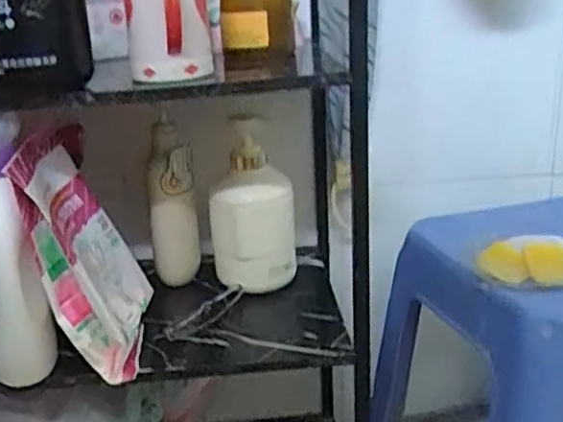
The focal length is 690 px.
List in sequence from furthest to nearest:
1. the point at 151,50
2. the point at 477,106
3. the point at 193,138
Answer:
the point at 193,138 → the point at 477,106 → the point at 151,50

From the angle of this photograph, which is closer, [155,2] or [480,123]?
[155,2]

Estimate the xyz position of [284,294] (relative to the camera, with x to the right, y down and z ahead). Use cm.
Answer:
(0.3, 10.3, 84.5)

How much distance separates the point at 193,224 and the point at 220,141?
11.4cm

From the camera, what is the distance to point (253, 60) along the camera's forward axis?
0.623 m

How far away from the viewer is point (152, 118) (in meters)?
0.751

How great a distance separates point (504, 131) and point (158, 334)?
0.432 metres

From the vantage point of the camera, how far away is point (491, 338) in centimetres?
81.4

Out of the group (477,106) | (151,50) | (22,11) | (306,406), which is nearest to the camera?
(22,11)

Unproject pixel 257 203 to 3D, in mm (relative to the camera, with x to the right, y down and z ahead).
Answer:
(-28, -8, 812)

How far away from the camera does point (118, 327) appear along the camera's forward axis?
0.698m

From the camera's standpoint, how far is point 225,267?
85.7 cm

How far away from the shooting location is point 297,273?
0.877 meters

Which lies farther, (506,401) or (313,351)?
(506,401)

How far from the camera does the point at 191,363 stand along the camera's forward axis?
0.740 metres

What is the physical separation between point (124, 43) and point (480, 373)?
58.0 cm

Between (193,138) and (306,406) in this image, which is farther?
(306,406)

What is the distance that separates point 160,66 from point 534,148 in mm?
457

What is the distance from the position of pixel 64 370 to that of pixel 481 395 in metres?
0.522

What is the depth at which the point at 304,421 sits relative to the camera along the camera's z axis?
1.048 meters

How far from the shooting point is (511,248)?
2.205 ft

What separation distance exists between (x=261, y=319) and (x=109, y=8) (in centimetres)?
38.7

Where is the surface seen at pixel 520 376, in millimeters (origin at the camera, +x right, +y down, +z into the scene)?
(286, 199, 839)
